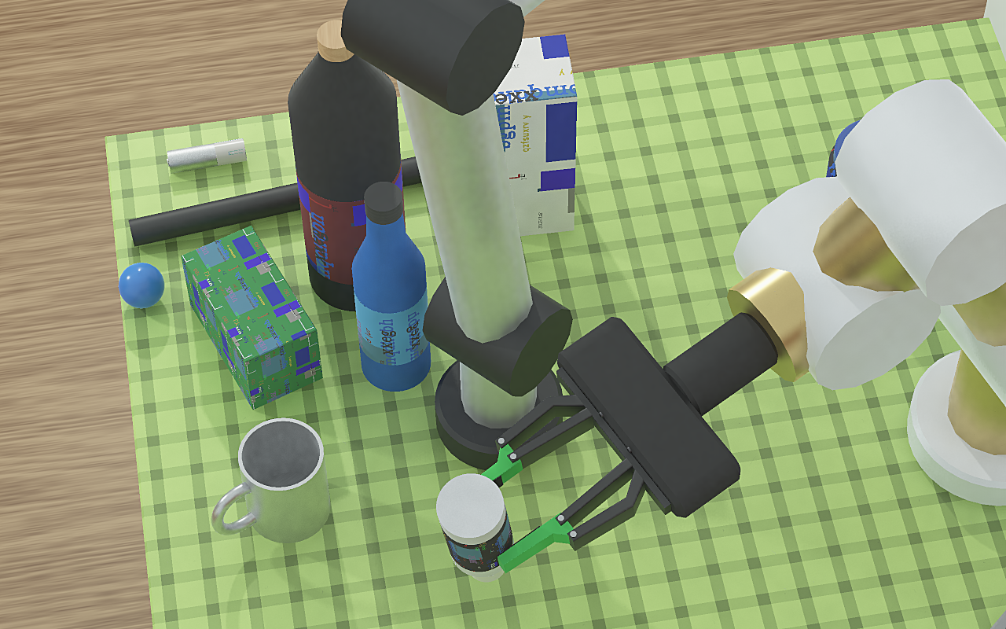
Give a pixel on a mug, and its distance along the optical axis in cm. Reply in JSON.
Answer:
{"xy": [279, 483], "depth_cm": 203.4}

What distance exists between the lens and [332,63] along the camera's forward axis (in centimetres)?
191.7

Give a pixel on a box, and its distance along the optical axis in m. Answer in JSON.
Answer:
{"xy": [540, 134], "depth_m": 2.073}

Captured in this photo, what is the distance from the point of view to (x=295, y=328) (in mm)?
2040

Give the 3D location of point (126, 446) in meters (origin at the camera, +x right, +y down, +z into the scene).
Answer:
(-0.455, 0.159, 2.958)

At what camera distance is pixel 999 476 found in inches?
78.56

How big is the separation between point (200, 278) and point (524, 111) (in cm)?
30.8

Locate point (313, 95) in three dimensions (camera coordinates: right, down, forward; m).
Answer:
(-0.150, -0.173, 1.940)

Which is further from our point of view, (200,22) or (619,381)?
(200,22)

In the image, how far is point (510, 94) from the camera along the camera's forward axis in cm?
204.0

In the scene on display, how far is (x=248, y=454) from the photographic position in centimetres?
198.3

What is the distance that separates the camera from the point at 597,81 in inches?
90.17

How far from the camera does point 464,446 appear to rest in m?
2.02

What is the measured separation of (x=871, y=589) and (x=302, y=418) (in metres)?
0.50

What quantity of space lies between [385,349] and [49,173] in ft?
4.21

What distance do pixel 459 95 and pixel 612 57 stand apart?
1751 mm

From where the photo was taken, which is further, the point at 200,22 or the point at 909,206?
the point at 200,22

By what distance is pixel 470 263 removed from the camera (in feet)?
5.94

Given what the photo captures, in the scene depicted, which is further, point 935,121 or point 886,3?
point 886,3
